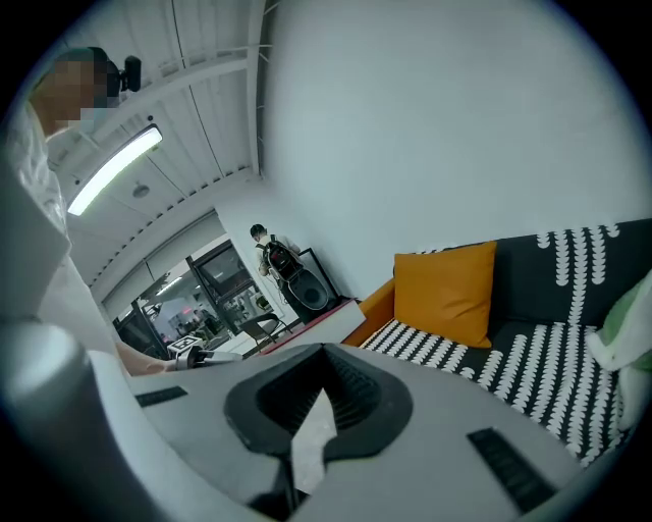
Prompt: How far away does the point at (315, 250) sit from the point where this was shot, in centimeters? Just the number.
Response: 219.3

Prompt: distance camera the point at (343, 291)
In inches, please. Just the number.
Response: 84.0

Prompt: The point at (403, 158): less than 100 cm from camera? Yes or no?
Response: Yes.

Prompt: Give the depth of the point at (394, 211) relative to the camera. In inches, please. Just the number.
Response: 32.3

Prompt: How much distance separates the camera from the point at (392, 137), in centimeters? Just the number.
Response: 57.5

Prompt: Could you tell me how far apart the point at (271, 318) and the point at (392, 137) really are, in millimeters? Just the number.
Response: 1993

